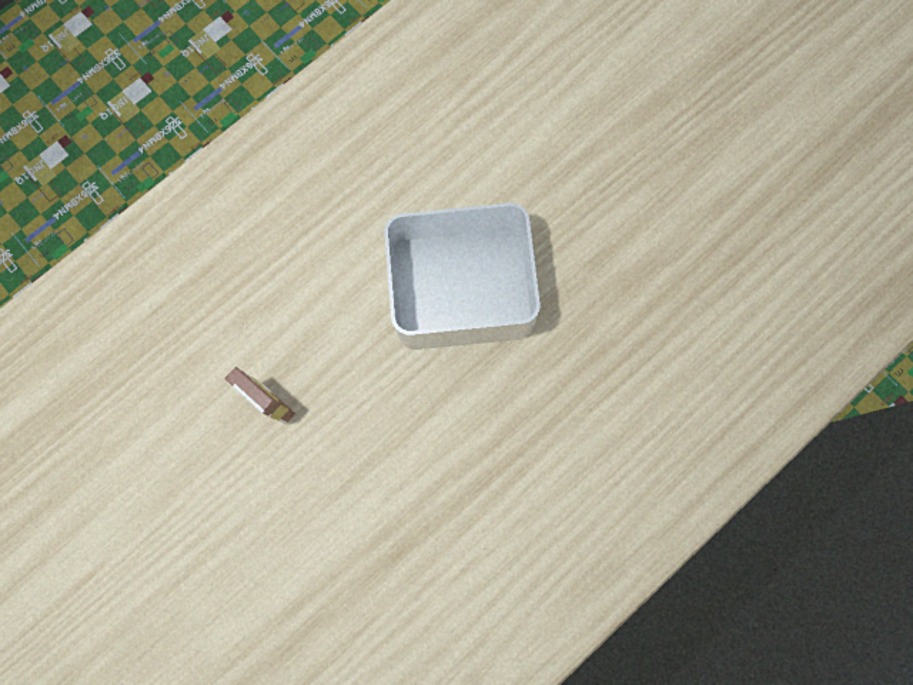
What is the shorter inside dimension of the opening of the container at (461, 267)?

About 9.6 centimeters.

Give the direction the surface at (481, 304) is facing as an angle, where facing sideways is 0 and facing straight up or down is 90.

About 90 degrees.

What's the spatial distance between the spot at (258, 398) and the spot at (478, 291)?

About 20.8 centimeters.

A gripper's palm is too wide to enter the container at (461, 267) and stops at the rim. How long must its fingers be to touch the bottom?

About 5.4 centimeters.

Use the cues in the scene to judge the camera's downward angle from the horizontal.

About 77 degrees.

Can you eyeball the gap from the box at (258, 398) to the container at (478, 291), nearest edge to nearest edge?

About 10.7 centimeters.

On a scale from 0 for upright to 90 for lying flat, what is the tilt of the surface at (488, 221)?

About 0 degrees.

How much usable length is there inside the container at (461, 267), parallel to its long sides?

About 11.2 centimeters.

